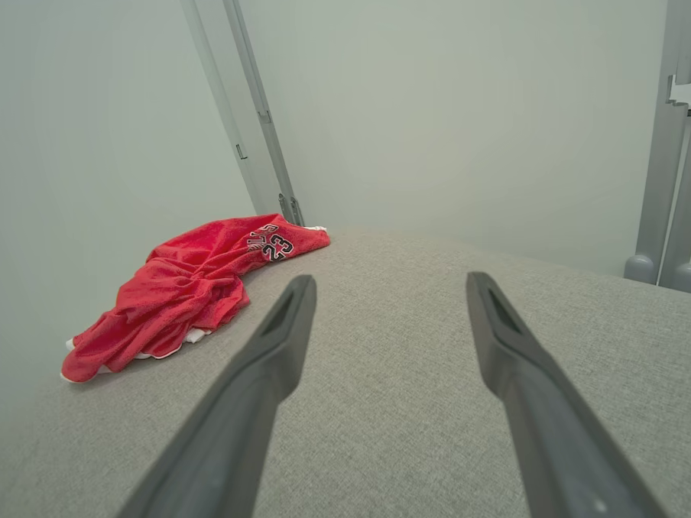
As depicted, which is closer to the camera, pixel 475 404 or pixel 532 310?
pixel 475 404

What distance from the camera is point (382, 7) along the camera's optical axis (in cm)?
71.9

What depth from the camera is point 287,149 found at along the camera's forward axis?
118.3 cm

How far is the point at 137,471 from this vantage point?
27.7 cm

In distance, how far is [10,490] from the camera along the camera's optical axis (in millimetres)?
306

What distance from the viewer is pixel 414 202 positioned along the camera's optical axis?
881mm

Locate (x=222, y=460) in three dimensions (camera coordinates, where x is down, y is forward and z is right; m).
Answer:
(0.033, 0.063, -0.020)

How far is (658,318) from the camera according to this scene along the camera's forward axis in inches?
10.79

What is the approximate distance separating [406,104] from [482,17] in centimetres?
22.3

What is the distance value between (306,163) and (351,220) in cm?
22.6

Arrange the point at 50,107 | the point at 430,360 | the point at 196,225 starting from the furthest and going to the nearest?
the point at 196,225 → the point at 50,107 → the point at 430,360

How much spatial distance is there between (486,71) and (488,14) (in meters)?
0.086

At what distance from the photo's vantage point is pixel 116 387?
1.209 feet

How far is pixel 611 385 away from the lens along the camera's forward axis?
0.746 feet

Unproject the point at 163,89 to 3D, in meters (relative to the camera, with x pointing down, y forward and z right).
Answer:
(-0.359, 0.815, -0.381)

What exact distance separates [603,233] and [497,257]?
0.307 meters

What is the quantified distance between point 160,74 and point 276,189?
55.1 cm

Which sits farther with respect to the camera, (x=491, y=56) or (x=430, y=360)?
(x=491, y=56)

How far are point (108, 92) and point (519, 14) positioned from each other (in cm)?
76.1

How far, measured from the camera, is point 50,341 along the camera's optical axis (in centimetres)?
79.9

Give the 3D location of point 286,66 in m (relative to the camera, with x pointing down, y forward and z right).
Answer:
(-0.515, 1.015, -0.157)

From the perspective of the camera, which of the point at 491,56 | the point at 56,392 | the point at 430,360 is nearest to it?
the point at 430,360

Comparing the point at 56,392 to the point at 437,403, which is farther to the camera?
the point at 56,392
